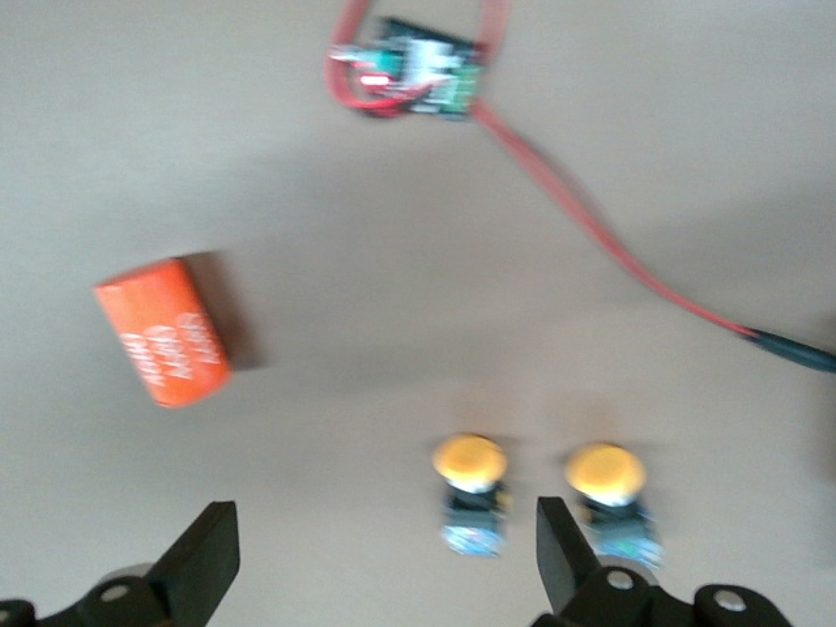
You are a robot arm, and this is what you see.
the orange cylinder at 152,306 lateral offset from jaws (cm; use signs: + is right) = -14
forward fingertip travel left to the orange cylinder at 152,306 (cm) = 13
